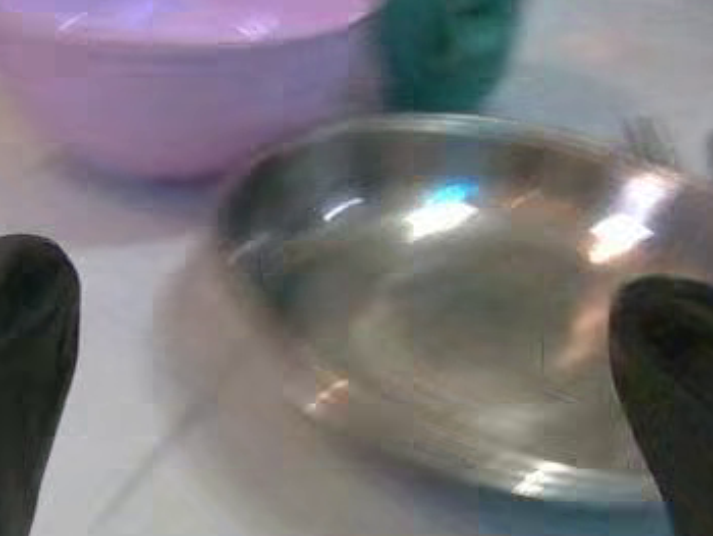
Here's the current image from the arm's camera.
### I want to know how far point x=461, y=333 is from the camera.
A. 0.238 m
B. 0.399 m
A.

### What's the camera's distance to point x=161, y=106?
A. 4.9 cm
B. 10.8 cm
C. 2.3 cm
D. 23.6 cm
D.

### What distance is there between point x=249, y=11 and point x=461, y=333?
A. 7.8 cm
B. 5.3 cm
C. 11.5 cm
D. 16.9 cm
D.

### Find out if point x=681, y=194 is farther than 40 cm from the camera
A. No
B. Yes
A.

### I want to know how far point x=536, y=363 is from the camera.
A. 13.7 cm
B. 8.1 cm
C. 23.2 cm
C.

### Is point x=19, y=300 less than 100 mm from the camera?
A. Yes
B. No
A.

